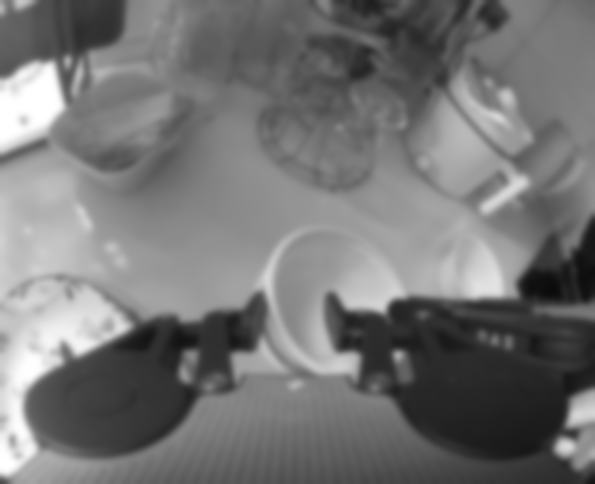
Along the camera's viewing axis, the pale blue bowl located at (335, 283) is 8.4 in out.
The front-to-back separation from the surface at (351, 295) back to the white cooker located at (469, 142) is 4.6 in.
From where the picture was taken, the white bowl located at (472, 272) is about 13.9 in away.
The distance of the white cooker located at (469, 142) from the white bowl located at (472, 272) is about 7.5 in.
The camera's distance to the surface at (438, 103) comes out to 14.0 in.
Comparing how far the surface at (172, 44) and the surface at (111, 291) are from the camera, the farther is the surface at (172, 44).
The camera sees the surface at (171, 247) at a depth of 9.6 in.
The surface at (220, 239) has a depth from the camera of 10.4 in.
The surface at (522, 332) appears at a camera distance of 3.6 in.
